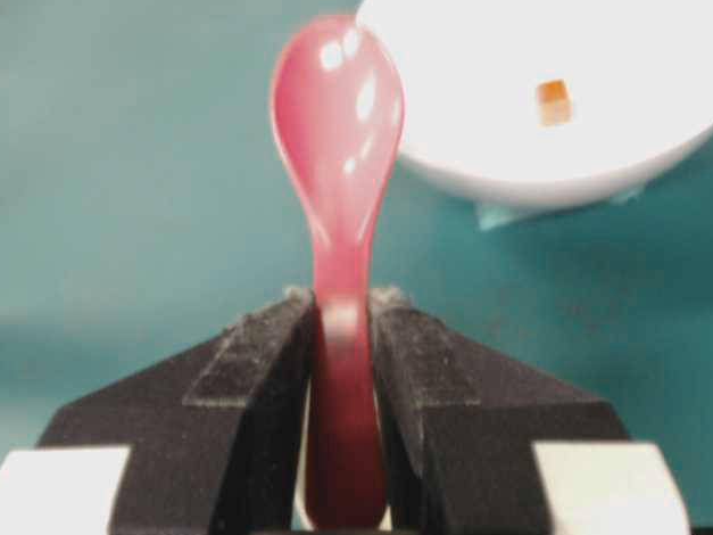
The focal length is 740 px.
[request] In this picture, how far from the camera is pixel (68, 210)? Report lengths in metres.
[reply] Approximately 0.389 metres.
[request] In this picture, how far from the camera is pixel (500, 265)? Report lengths in metres.
[reply] Approximately 0.303 metres.
[request] In this picture, how far from the camera is pixel (607, 243)? Report lengths in metres.
[reply] Approximately 0.298 metres.
[request] In this picture, how far from the camera is pixel (595, 461)? Report lengths in metres.
[reply] Approximately 0.079 metres.
